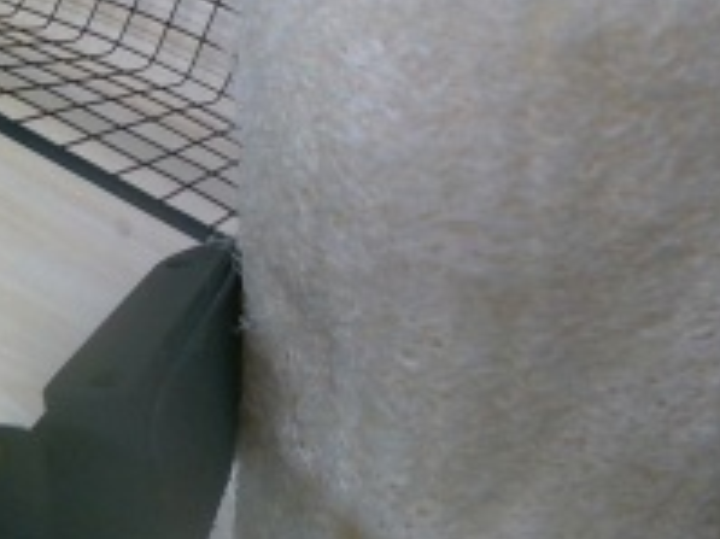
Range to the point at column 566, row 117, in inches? Roughly 2.5 inches
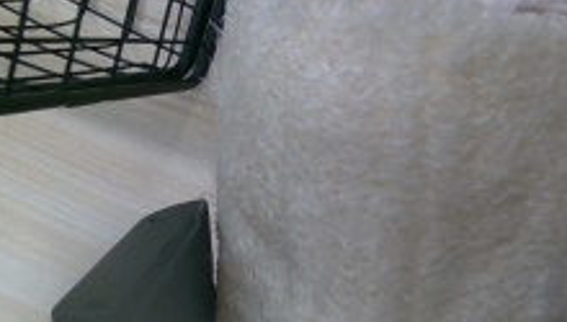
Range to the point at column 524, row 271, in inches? Roughly 2.7 inches
